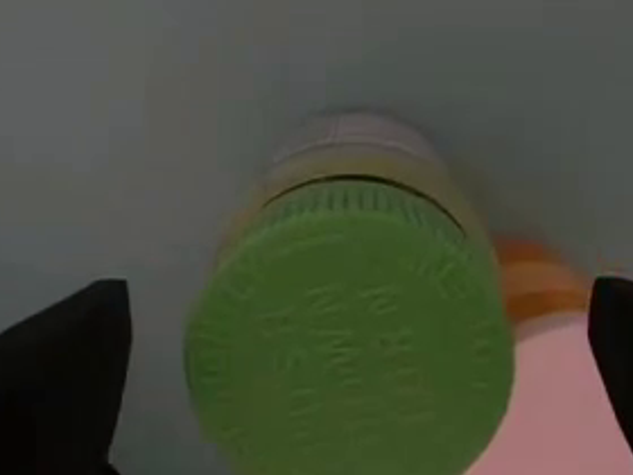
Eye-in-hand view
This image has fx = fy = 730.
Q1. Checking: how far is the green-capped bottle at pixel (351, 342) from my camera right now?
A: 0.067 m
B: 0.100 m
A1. B: 0.100 m

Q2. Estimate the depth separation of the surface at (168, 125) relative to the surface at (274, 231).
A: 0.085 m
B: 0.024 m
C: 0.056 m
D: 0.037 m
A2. A: 0.085 m

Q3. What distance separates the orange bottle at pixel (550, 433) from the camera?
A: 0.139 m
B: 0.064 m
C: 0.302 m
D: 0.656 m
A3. A: 0.139 m

